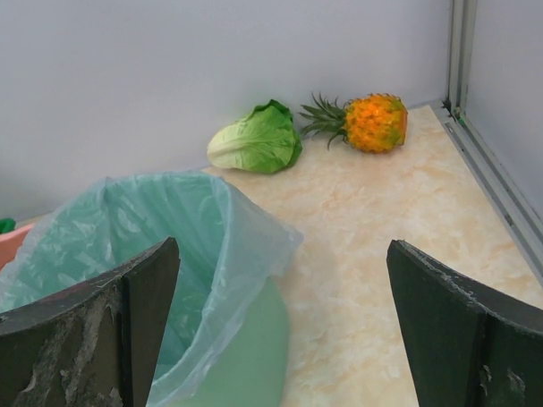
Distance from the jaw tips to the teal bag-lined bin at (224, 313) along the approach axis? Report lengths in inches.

~1.5 inches.

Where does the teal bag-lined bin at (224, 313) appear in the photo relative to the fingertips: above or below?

Below.

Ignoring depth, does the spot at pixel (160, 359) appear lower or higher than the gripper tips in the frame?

Lower.

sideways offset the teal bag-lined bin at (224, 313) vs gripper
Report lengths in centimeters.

Left: 4.7 centimeters.

